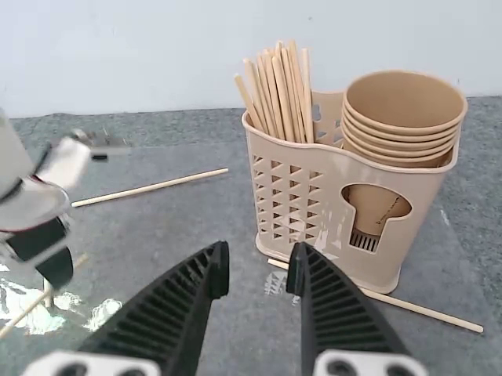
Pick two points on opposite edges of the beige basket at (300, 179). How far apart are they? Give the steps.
Real size ≈ 13.6 cm
Opposite edges: (249, 151), (422, 222)
Size in pixels = √((422 − 249)² + (222 − 151)²) = 187 px
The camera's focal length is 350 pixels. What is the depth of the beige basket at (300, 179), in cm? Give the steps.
Distance from the camera = focal length × real size / size in pixels = 350 × 13.6 / 187 = 25.5 cm
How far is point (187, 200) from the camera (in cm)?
42.0
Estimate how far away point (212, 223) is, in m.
0.394
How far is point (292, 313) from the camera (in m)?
0.318
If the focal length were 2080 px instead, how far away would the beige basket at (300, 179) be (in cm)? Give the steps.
Distance from the camera = focal length × real size / size in pixels = 2080 × 13.6 / 187 = 151.3 cm
